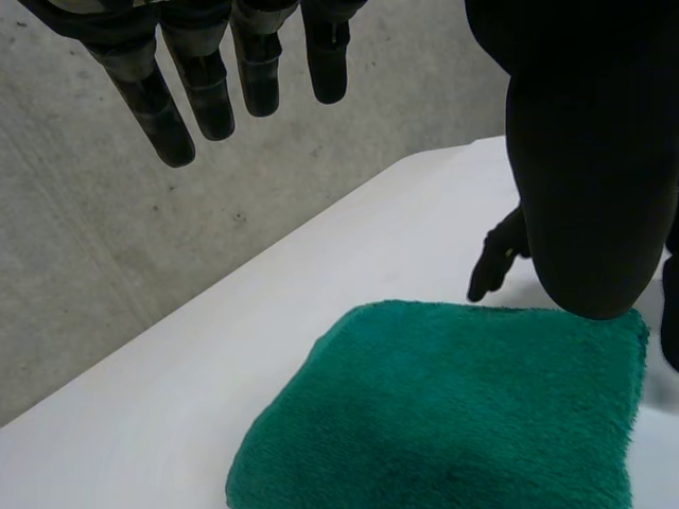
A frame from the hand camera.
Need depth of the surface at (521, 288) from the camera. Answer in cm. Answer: About 35.3 cm
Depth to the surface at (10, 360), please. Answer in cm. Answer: About 53.8 cm
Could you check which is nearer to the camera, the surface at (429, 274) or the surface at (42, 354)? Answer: The surface at (429, 274)
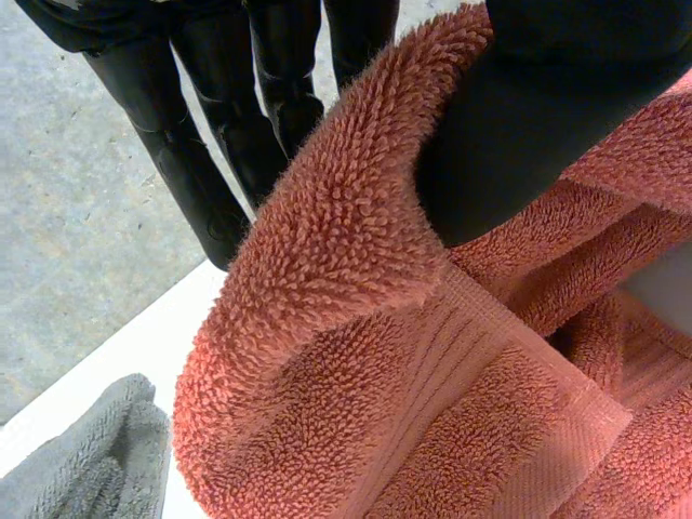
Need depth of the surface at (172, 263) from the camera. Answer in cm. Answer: About 64.5 cm
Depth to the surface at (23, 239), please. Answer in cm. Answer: About 55.3 cm
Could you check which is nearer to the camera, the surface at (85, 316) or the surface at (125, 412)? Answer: The surface at (125, 412)
